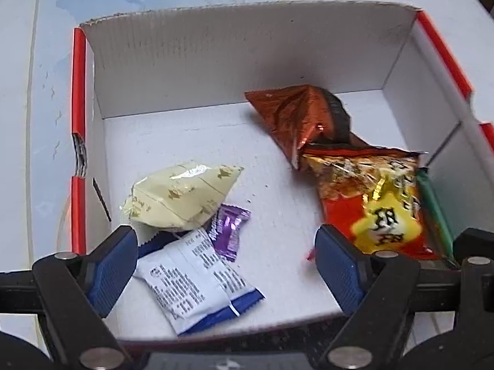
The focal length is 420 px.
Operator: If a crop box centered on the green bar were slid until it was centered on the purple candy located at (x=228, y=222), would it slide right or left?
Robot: left
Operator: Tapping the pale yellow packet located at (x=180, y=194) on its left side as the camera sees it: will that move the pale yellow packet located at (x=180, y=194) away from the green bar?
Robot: no
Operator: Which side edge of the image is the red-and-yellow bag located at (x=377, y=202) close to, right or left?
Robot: right
